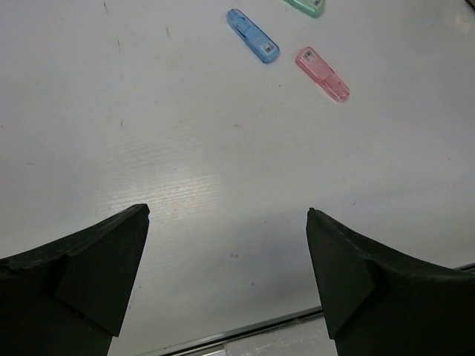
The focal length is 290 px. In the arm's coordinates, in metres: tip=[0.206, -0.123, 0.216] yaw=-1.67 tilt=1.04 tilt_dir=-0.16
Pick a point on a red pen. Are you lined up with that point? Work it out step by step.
Red pen: pixel (309, 61)
Going straight down, the gripper lands at: (216, 220)
Error right in the picture ≈ 0.115 m
Error up in the picture ≈ 0.202 m
Picture right, in the arm's axes = (cos(yaw), sin(yaw)) = (cos(-1.67), sin(-1.67)) = (-0.099, -0.995)
Picture up, in the arm's axes = (-sin(yaw), cos(yaw)) = (0.995, -0.099)
Move = error right * picture right + error up * picture up = 0.115 * (-0.099, -0.995) + 0.202 * (0.995, -0.099) = (0.190, -0.134) m
Goal = tip + move = (0.206, -0.123) + (0.190, -0.134) = (0.396, -0.257) m
Distance to move = sqrt(0.190^2 + (-0.134)^2) = 0.232 m
Lined up (within 0.02 m)? 0.232 >= 0.02, so no
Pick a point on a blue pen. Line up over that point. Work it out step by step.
Blue pen: pixel (257, 41)
Going straight down, the gripper lands at: (216, 220)
Error right in the picture ≈ 0.049 m
Error up in the picture ≈ 0.225 m
Picture right, in the arm's axes = (cos(yaw), sin(yaw)) = (cos(-1.67), sin(-1.67)) = (-0.099, -0.995)
Picture up, in the arm's axes = (-sin(yaw), cos(yaw)) = (0.995, -0.099)
Move = error right * picture right + error up * picture up = 0.049 * (-0.099, -0.995) + 0.225 * (0.995, -0.099) = (0.219, -0.071) m
Goal = tip + move = (0.206, -0.123) + (0.219, -0.071) = (0.425, -0.194) m
Distance to move = sqrt(0.219^2 + (-0.071)^2) = 0.230 m
Lined up before moving (within 0.02 m)? 0.230 >= 0.02, so no
